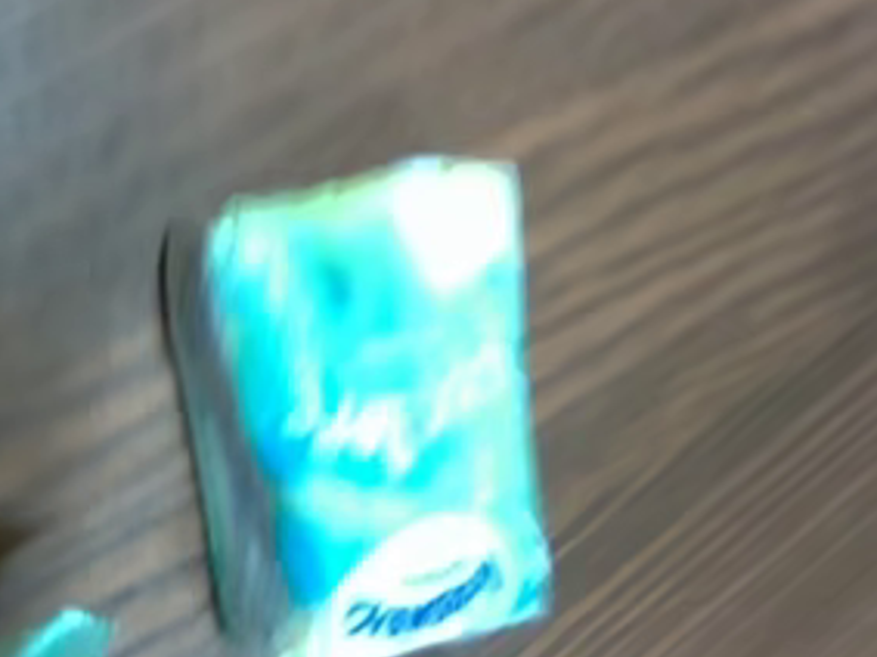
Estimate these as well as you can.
(1) Measure the width of the teal packet at (345, 283) from the image.
[1] 2 inches [2] 3 inches [3] 1 inch
Solution: 1
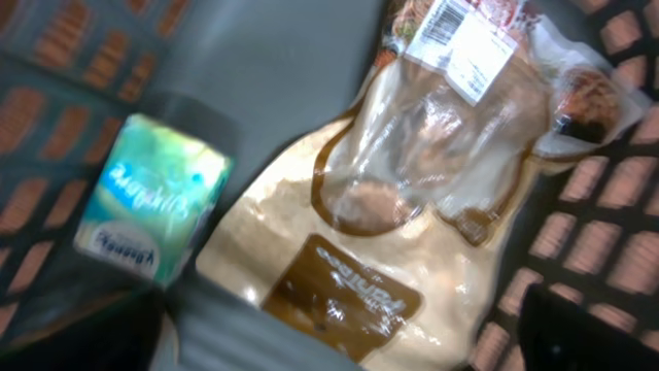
(2) Measure the width of the brown label from the image.
[1] 5 inches [2] 7 inches [3] 12 inches [4] 3 inches
Solution: 4
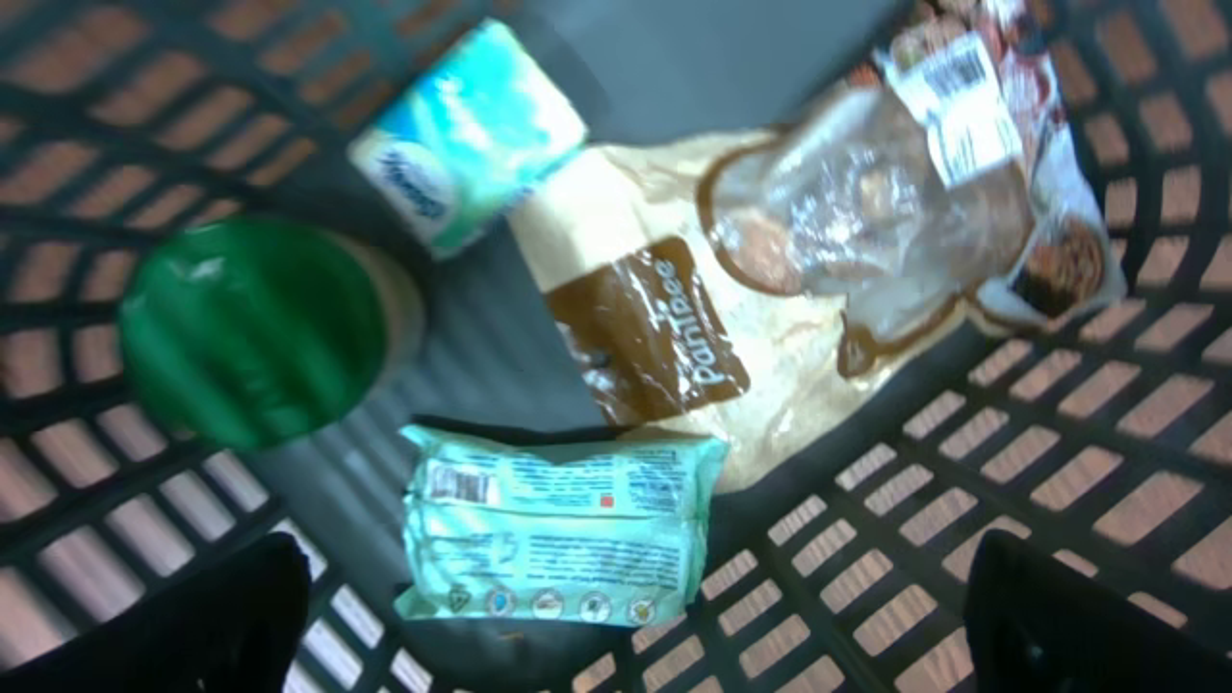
(3) Measure the width of the blue-green Kleenex pack at (553, 532) from the image.
[1] 8 inches [2] 13 inches [3] 5 inches [4] 3 inches
Solution: 4
